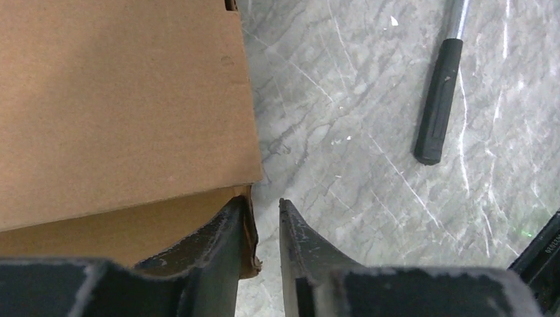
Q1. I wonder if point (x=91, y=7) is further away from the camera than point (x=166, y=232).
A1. no

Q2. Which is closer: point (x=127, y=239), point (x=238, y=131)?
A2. point (x=238, y=131)

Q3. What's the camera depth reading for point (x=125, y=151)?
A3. 10.1 cm

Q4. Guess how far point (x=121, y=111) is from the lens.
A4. 9.9 cm

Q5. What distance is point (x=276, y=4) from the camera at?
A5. 17.9 cm

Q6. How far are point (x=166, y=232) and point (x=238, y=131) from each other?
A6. 8.2 cm

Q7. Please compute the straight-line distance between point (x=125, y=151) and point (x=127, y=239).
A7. 7.5 cm

